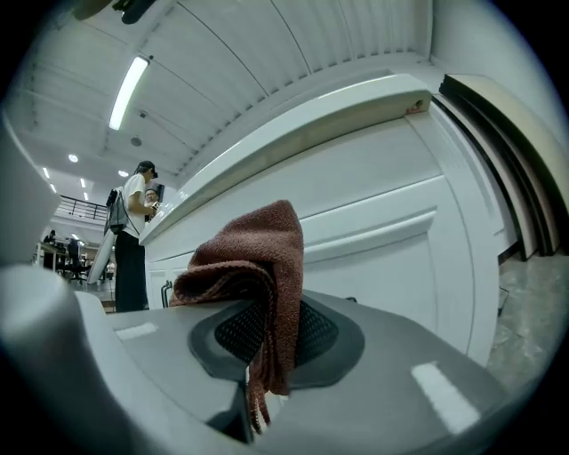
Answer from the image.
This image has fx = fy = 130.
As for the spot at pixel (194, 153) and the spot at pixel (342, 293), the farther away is the spot at pixel (194, 153).
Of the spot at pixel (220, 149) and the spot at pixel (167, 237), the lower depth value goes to the spot at pixel (167, 237).
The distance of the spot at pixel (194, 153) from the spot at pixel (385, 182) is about 338.0 cm.
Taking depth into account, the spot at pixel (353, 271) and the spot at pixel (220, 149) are 276.3 cm apart.
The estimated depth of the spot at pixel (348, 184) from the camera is 14.4 cm.
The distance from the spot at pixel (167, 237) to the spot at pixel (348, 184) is 49.5 cm.
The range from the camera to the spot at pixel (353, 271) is 13.3 cm.
